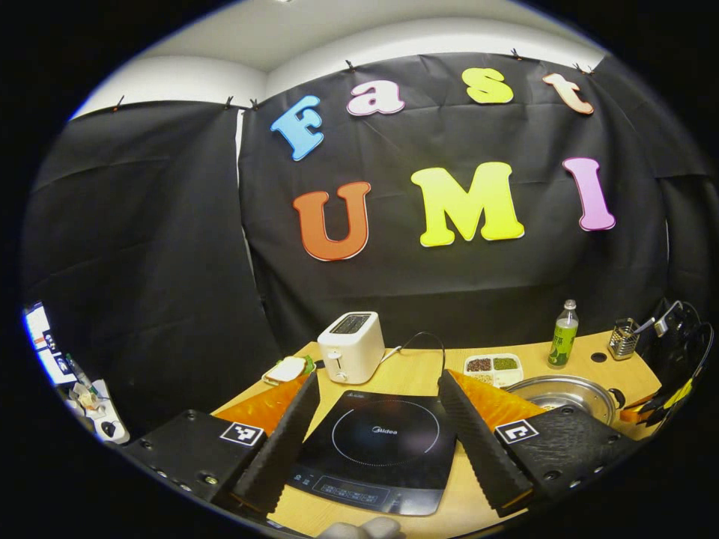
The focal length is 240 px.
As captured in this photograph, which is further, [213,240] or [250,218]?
[250,218]

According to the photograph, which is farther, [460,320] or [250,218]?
[250,218]

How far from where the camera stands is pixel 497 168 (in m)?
0.60

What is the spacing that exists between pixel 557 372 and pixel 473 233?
0.51 meters

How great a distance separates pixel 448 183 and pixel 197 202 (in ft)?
2.96

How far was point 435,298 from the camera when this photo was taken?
0.73 metres

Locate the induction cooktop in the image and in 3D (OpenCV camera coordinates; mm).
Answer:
(378, 449), at (21, 333, 284)

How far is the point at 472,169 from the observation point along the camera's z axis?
0.63 metres

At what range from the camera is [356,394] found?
460mm

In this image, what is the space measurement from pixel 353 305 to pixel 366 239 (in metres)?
0.27

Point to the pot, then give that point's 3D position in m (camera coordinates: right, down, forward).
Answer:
[565, 393], at (0.372, 0.262, 0.256)

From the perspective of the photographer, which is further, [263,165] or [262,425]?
[263,165]

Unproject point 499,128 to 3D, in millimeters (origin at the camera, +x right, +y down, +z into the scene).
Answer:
(449, -544, 562)

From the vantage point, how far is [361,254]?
787 mm

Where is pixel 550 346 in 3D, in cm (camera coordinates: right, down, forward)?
(53.2, 24.9, 48.0)

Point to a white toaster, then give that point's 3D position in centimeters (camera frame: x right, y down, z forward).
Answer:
(352, 346), at (-1.9, 20.2, 52.9)

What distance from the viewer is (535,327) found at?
2.066ft

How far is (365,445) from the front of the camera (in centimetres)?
29.8

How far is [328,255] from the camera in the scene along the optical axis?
825 mm

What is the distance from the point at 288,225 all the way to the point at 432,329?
0.67 meters
